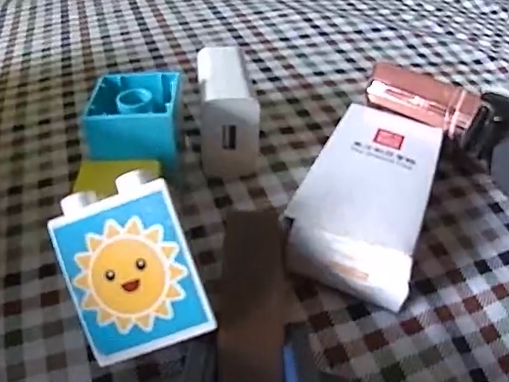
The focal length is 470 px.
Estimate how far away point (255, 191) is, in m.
0.186
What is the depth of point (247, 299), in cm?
12.1
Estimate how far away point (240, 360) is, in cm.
10.8
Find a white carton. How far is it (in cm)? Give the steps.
Location: (363, 202)
Edge pixels: (299, 187), (422, 220)
Apparent size = sqrt((422 - 299)^2 + (220 - 187)^2) = 127 px
Actual size: about 4.1 cm
Distance from the camera = focal length * actual size / apparent size = 470 * 4.1 / 127 = 15.2 cm
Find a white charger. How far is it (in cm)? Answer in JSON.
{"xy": [229, 121], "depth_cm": 17.5}
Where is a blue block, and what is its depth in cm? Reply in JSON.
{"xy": [132, 125], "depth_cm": 15.1}
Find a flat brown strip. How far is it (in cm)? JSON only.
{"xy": [252, 279], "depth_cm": 12.6}
